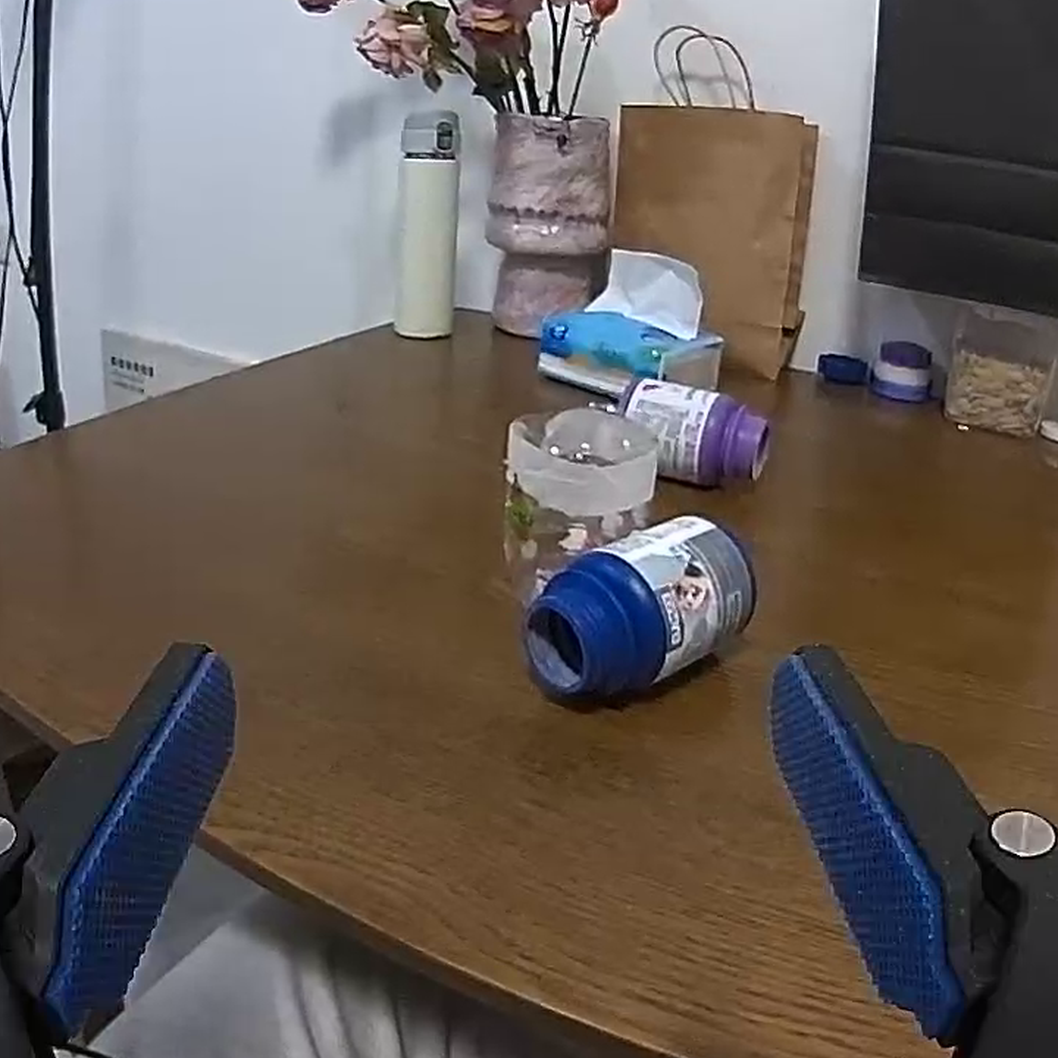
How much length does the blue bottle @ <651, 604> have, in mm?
Approximately 106 mm.
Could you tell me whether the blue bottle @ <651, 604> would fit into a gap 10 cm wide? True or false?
True.
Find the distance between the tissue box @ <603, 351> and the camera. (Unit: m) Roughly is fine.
Approximately 0.77 m.
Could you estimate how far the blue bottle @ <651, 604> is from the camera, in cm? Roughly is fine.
Approximately 35 cm.
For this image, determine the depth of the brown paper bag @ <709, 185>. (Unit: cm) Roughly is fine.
Approximately 88 cm.
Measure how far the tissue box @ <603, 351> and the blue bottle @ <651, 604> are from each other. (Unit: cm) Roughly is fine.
Approximately 44 cm.
